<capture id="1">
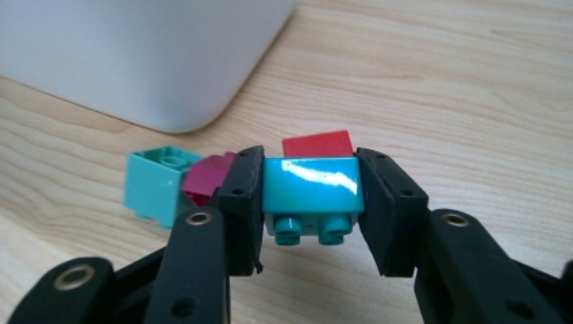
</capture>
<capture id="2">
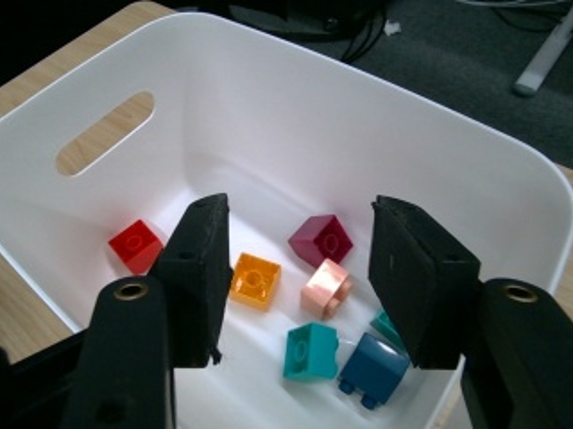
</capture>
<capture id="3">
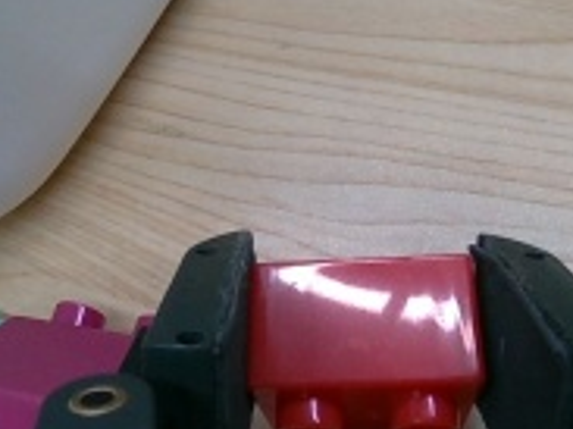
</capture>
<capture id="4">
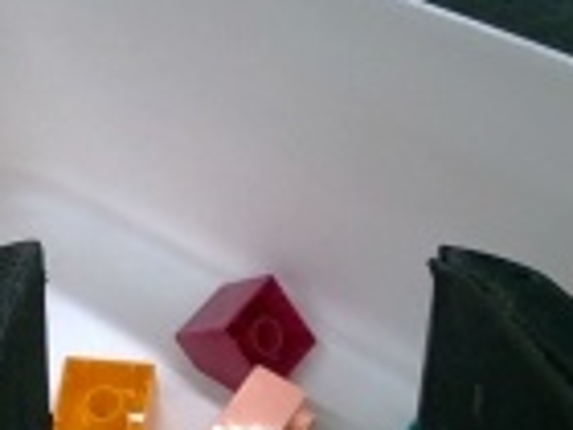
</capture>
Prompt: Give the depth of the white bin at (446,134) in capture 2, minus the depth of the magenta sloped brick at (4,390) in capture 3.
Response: 4.3 inches

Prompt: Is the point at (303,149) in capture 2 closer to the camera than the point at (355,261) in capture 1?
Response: No

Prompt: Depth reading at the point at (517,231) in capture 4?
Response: About 10.0 inches

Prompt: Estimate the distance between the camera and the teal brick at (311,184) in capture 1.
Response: About 3.8 inches

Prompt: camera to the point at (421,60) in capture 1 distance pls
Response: About 8.0 inches

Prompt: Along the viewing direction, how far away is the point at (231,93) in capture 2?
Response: About 11.3 inches

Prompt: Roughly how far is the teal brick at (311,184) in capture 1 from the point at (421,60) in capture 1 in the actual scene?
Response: About 6.2 inches

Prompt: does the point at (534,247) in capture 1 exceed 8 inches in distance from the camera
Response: No

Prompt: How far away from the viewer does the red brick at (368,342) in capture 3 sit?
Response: About 3.6 inches

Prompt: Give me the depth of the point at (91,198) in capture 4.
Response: About 14.4 inches

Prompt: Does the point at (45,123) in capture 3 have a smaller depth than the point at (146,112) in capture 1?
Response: Yes

